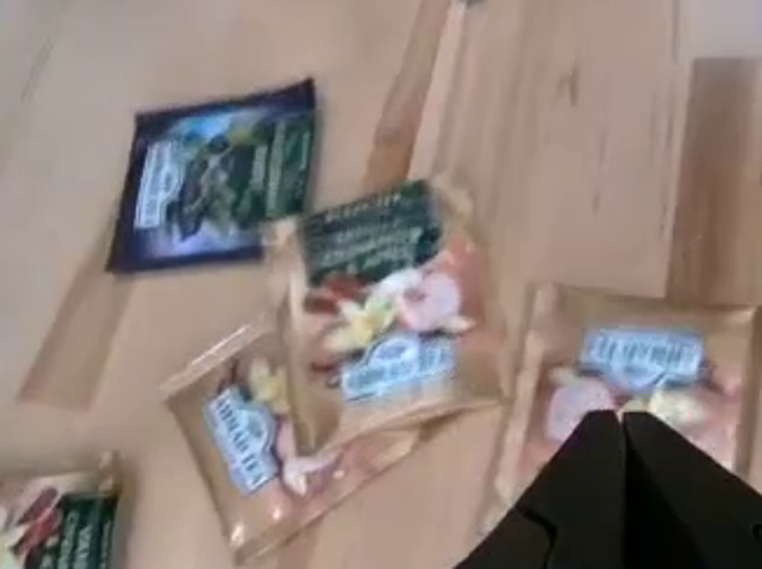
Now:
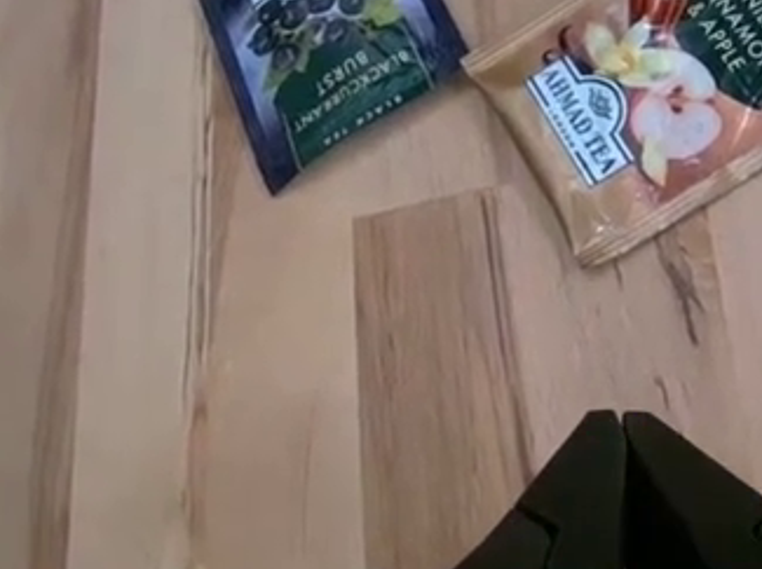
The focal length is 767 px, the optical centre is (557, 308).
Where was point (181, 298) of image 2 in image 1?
out of view
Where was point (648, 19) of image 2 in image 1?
out of view
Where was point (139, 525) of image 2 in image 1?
out of view
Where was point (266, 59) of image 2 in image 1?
out of view
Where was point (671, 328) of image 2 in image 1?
out of view
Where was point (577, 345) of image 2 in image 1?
out of view
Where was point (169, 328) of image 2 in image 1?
out of view
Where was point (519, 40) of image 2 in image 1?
out of view
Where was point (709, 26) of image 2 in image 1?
out of view
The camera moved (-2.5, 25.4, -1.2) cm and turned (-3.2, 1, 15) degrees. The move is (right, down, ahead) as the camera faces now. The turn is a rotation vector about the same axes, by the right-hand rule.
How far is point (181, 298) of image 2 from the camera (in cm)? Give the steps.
Same point in image 1: out of view, so can't triangulate
Depth ~ 20.6 cm
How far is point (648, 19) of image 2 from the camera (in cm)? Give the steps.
Same point in image 1: out of view, so can't triangulate
Depth ~ 17.8 cm
